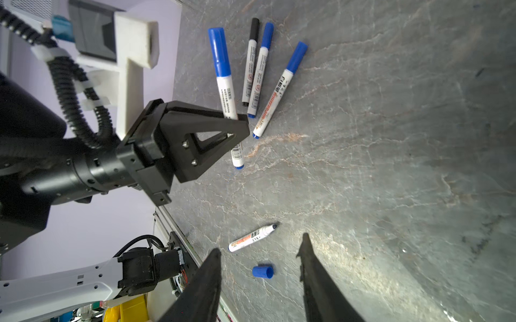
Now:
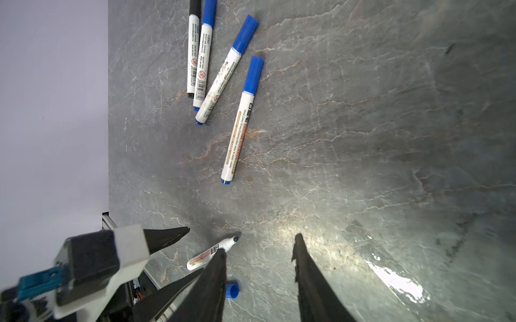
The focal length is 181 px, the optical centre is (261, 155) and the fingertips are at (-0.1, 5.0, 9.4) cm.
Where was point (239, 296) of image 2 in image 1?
[273, 278]
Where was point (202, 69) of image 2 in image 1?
[259, 84]
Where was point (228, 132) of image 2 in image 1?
[274, 136]
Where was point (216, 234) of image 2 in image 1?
[256, 222]
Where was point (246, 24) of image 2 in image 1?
[299, 48]
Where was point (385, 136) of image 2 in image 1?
[417, 144]
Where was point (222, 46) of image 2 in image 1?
[275, 64]
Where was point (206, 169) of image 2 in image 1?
[252, 166]
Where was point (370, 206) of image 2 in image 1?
[400, 204]
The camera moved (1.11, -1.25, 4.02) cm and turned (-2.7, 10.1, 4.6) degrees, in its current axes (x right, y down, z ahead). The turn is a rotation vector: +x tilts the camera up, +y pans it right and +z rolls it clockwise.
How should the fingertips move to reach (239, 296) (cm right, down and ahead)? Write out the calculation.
In image 1: (273, 278)
Lens distortion: small
With the camera's turn undone = (273, 278) rotated by (2.7, -10.1, -4.6) degrees = (250, 266)
Parallax in y = 266 - 296 = -30 px
Pixels from centre = 266 - 155 = 111 px
Depth = (focal length * move down - pixels from centre * move ahead) / parallax = (181 * (-1.25) - 111 * 4.02) / (-30) = (-226.25 - 446.22) / (-30) = -672.47 / (-30) = 22.4 cm
Right of the camera ≈ -2.7 cm
Down from the camera ≈ 16.5 cm
From the fingertips = (right, down, depth) - fingertips = (-2.7, 16.5, 22.4) - (-0.1, 5.0, 9.4) = (-2.6, 11.5, 13.0) cm
Would closing now pinch that exact spot? no
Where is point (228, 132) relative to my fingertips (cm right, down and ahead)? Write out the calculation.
In image 1: (274, 136)
Lens distortion: small
With the camera's turn undone = (274, 136) rotated by (2.7, -10.1, -4.6) degrees = (240, 128)
Parallax in x = 240 - 228 = 12 px
Pixels from centre = 240 - 261 = -21 px
Depth = (focal length * move right - pixels from centre * move ahead) / parallax = (181 * 1.11 - (-21) * 4.02) / 12 = (200.91 - (-84.42)) / 12 = 285.33 / 12 = 23.8 cm
Right of the camera ≈ -4.3 cm
Down from the camera ≈ -2.8 cm
From the fingertips = (right, down, depth) - fingertips = (-4.3, -2.8, 23.8) - (-0.1, 5.0, 9.4) = (-4.2, -7.8, 14.4) cm
Would closing now pinch that exact spot? no
